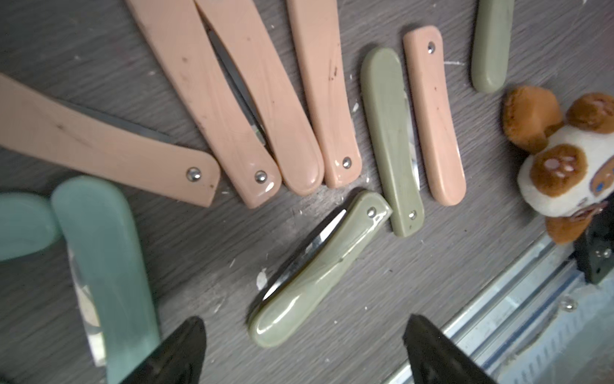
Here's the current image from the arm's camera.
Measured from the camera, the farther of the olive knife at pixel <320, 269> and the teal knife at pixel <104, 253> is the olive knife.
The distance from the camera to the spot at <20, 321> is 9.4 cm.
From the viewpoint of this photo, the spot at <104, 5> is 8.9 cm away.
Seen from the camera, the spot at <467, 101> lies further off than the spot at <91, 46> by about 7.4 cm.
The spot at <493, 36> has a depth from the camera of 15.3 cm.
